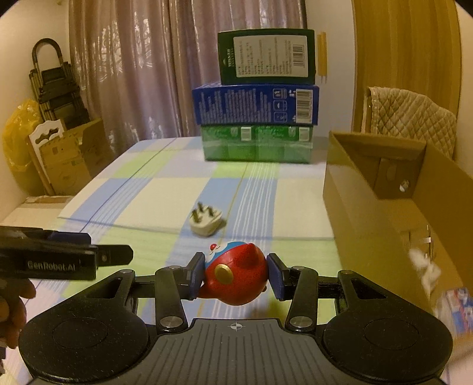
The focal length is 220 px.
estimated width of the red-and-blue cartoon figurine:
1.4 inches.
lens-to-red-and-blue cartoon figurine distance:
4.5 inches.
